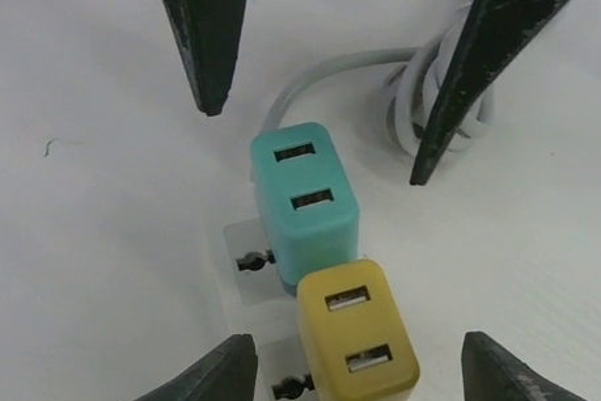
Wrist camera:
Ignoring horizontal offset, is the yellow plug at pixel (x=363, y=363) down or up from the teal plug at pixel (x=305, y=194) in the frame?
down
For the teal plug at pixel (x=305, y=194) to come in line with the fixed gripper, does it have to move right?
Yes
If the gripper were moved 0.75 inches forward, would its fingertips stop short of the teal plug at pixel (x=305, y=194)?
Yes
